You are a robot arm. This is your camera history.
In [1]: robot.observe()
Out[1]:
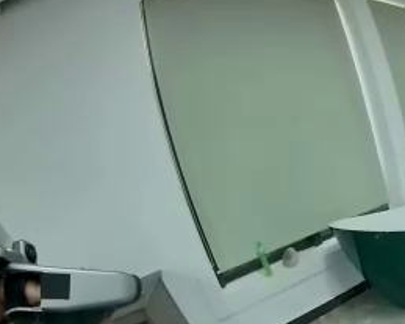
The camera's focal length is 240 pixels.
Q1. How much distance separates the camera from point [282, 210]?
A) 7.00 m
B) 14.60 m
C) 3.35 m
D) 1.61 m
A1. D

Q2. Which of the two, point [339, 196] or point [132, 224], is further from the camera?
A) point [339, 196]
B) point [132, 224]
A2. A

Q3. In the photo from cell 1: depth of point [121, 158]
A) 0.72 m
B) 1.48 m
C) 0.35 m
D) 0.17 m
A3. B

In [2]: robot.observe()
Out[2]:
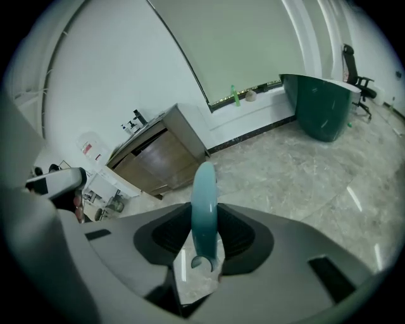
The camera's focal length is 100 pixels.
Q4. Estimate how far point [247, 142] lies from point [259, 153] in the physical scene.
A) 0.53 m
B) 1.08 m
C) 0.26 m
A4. C

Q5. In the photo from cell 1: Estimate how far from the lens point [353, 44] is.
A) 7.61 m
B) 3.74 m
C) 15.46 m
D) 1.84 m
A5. D

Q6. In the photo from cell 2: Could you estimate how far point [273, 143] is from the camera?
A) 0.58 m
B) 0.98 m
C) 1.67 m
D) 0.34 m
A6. B

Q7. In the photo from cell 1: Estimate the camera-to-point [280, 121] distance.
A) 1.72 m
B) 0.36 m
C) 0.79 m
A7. A

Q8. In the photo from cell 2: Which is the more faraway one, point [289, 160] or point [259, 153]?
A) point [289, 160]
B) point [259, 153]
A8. B

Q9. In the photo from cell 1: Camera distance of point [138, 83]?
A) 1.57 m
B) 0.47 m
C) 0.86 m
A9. A

